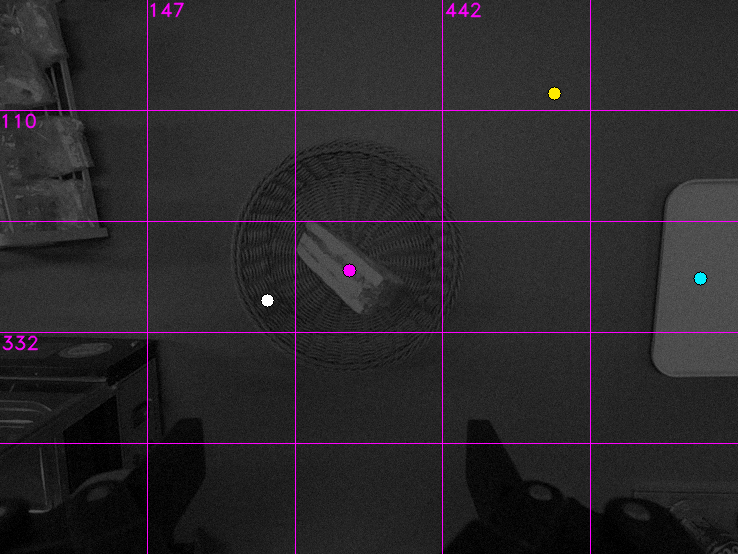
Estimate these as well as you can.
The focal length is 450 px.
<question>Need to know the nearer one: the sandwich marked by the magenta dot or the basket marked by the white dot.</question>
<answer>The sandwich.</answer>
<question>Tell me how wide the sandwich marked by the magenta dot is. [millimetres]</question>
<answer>I'd estimate 55 mm.</answer>
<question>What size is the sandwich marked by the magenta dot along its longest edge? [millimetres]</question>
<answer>Best guess, 143 mm.</answer>
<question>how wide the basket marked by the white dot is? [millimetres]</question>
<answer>My estimate is 292 mm.</answer>
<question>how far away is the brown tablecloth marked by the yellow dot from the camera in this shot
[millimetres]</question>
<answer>562 mm, roughly.</answer>
